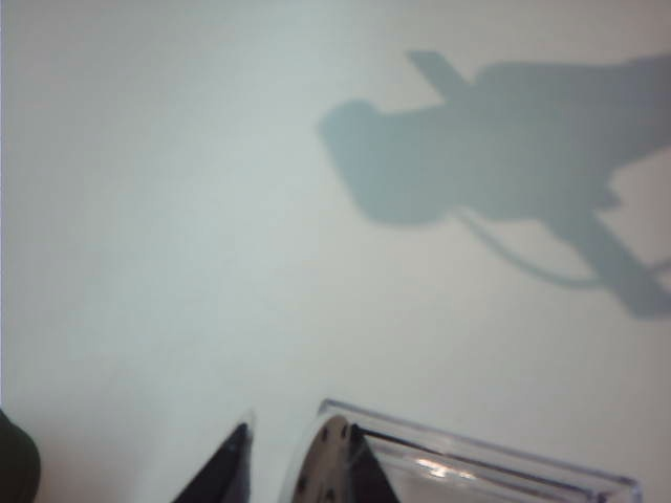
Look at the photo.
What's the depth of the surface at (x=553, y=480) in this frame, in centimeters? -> 13.0 cm.
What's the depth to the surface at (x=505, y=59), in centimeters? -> 27.8 cm.
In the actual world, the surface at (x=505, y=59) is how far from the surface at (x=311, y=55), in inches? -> 4.4 in.
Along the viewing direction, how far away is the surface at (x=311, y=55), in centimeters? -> 27.5 cm.
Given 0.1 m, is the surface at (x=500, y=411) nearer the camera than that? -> Nope.
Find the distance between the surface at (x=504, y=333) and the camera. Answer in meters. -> 0.160 m.
